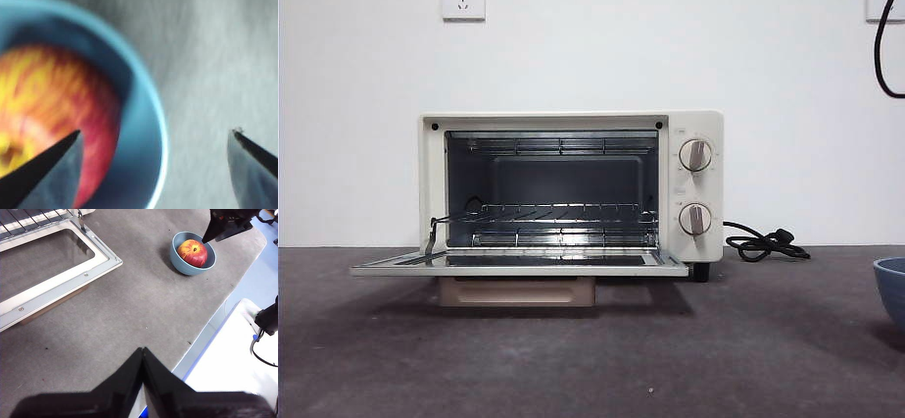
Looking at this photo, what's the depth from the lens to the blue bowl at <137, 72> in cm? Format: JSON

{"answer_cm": 16.2}

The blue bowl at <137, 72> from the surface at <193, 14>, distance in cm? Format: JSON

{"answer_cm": 5.2}

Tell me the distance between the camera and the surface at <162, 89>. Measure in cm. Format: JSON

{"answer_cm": 20.5}

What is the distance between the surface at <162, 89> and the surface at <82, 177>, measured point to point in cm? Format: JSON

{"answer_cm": 7.5}

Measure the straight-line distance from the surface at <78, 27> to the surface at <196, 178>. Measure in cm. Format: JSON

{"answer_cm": 11.9}

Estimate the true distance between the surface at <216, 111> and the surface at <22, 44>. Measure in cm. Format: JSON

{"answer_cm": 11.3}

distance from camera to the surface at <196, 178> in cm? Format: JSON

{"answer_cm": 22.4}

